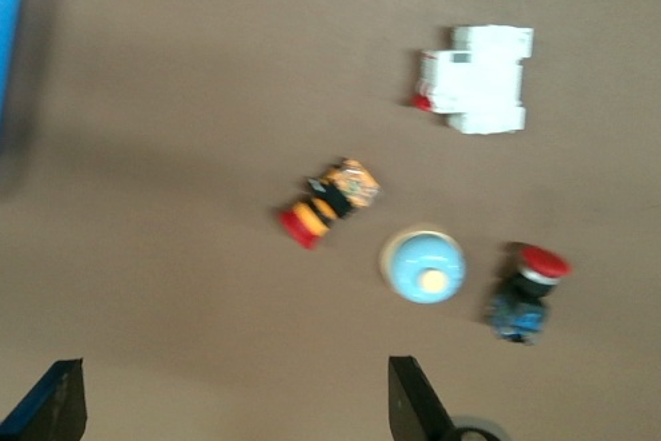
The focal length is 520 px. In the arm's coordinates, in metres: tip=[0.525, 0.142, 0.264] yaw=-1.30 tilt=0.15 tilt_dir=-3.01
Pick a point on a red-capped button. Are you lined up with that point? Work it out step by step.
Red-capped button: pixel (544, 262)
Where the gripper would land: (260, 164)
Offset right in the picture ≈ 0.228 m
Offset up in the picture ≈ -0.076 m
Picture right, in the arm's axes = (cos(yaw), sin(yaw)) = (cos(-1.30), sin(-1.30)) = (0.267, -0.964)
Picture up, in the arm's axes = (-sin(yaw), cos(yaw)) = (0.964, 0.267)
Move = offset right × picture right + offset up × picture up = 0.228 × (0.267, -0.964) + (-0.076) × (0.964, 0.267) = (-0.012, -0.240) m
Goal = tip + move = (0.525, 0.142) + (-0.012, -0.240) = (0.513, -0.098) m
Distance to move = √((-0.012)² + (-0.240)²) = 0.240 m
Lined up (within 0.02 m)? 0.240 ≥ 0.02, so no
